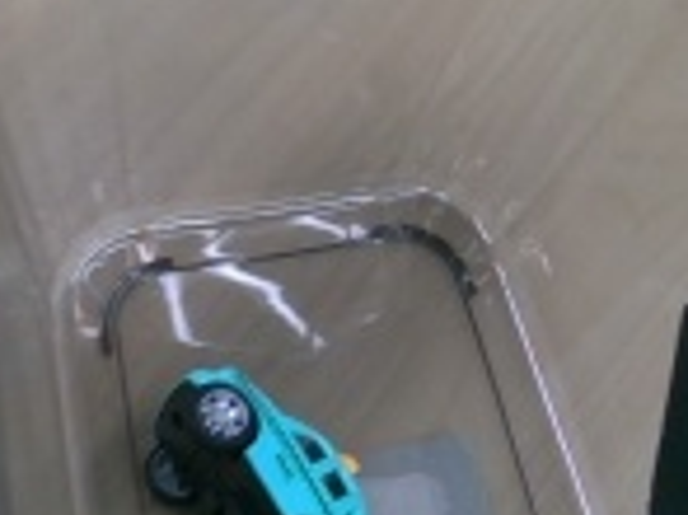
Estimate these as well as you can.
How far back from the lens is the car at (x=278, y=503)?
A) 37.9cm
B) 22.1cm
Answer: B)
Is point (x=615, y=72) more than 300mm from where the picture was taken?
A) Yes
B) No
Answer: B)
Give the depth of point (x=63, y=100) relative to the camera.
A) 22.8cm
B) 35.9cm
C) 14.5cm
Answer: A)
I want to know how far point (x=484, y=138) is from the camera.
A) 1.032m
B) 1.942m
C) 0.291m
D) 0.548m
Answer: C)
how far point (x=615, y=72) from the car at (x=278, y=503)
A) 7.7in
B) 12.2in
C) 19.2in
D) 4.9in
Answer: D)
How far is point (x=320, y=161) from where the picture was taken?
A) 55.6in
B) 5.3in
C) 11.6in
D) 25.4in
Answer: C)
